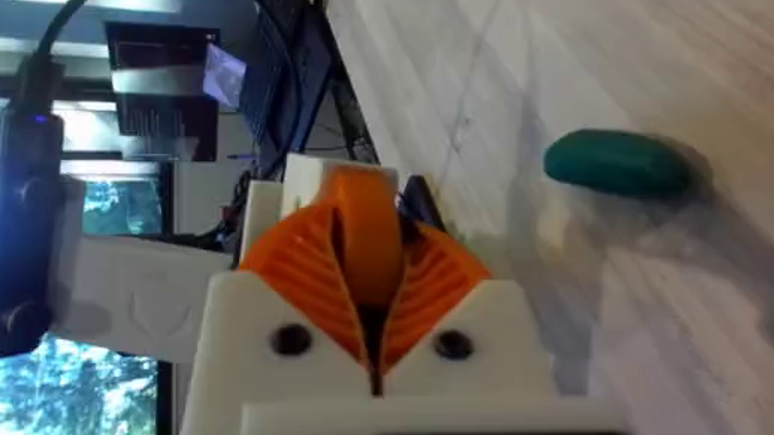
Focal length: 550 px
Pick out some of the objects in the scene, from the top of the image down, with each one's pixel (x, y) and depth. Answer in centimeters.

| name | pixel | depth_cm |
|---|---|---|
| computer monitor | [157, 69] | 192.1 |
| green oblong object | [619, 163] | 24.8 |

